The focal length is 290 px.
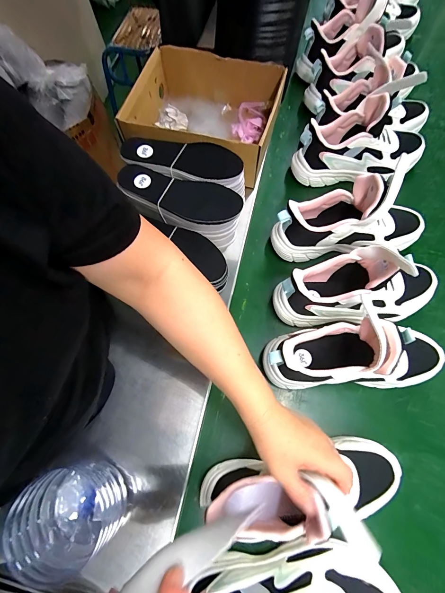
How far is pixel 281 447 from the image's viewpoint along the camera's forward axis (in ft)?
0.936

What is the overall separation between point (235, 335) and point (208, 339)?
0.099 ft

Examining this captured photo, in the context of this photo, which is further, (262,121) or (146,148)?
(262,121)

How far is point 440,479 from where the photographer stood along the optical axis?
40.5cm

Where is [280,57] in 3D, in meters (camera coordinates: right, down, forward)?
(0.110, -0.450, 0.550)

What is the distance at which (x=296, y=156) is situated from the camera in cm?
58.8

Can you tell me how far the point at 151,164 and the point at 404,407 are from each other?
55.7 cm

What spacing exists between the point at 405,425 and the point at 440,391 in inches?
3.18

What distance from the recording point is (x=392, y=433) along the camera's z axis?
0.434 metres

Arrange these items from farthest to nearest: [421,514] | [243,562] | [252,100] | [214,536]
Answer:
[252,100]
[421,514]
[243,562]
[214,536]

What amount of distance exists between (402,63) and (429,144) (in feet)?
0.636

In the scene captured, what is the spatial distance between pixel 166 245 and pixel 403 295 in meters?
0.382

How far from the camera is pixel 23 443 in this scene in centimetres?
22.6

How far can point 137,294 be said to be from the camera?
279 mm

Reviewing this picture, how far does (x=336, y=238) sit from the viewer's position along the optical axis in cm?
47.8

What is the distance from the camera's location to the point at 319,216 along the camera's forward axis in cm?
53.9

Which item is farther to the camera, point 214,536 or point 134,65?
point 134,65

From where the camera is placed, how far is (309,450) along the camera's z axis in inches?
11.18

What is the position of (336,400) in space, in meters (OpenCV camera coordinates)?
(0.177, 0.161, 0.454)

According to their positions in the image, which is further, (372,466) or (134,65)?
(134,65)

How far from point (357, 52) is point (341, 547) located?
2.850ft

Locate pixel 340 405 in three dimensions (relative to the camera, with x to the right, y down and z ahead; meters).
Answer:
(0.181, 0.169, 0.450)

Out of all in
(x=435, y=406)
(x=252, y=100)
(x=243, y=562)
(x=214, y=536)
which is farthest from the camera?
(x=252, y=100)
